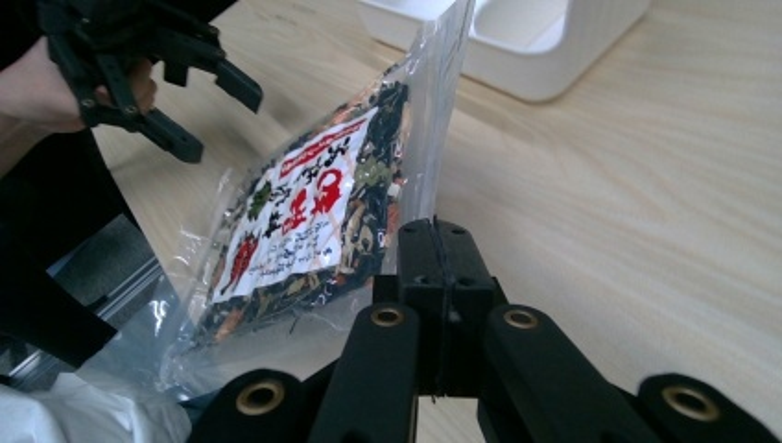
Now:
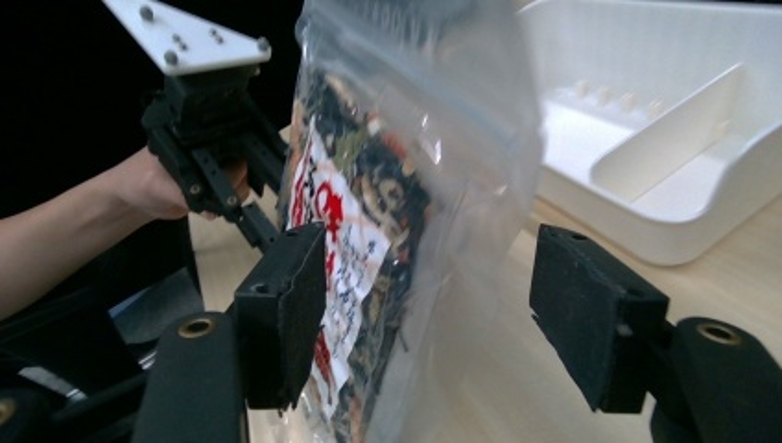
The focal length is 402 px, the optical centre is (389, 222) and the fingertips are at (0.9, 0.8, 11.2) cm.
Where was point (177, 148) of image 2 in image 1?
[76, 56]
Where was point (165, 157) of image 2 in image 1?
[63, 67]
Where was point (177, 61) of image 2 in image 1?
out of view
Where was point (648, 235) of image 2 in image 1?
[522, 72]
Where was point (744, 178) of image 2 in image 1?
[590, 7]
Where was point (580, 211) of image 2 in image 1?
[472, 68]
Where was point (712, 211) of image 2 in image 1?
[569, 38]
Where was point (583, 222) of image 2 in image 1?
[476, 77]
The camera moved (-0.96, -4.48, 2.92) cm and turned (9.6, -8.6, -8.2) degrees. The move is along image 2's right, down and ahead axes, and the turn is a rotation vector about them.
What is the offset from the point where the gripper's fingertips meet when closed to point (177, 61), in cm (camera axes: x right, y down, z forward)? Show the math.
Same point in image 1: out of view, so can't triangulate
Depth ≈ 21.9 cm
Right of the camera = (x − centre x) × depth / focal length = (177 − 389) × 21.9 / 402 = -11.5 cm
Down from the camera = (y − centre y) × depth / focal length = (61 − 222) × 21.9 / 402 = -8.8 cm
Offset = (right, down, depth) − fingertips = (-11.5, -8.8, 21.9) − (0.9, 0.8, 11.2) = (-12.4, -9.6, 10.7) cm
Would closing now pinch that exact spot? no
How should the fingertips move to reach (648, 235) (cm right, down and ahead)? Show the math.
Same point in image 1: (522, 72)
Lens distortion: small
With the camera's turn undone = (522, 72) rotated by (-9.6, 8.6, 8.2) degrees = (601, 162)
Disparity in y = 162 − 235 = -73 px
Pixels from centre = 162 − 222 = -60 px
Depth = (focal length × move down − pixels from centre × move ahead) / disparity = (402 × (-4.48) − (-60) × 2.92) / (-73) = (-1800.96 − (-175.2)) / (-73) = -1625.76 / (-73) = 22.3 cm
Right of the camera ≈ 14.6 cm
Down from the camera ≈ 0.7 cm
Offset = (right, down, depth) − fingertips = (14.6, 0.7, 22.3) − (0.9, 0.8, 11.2) = (13.7, -0.1, 11.1) cm
Would closing now pinch that exact spot? no
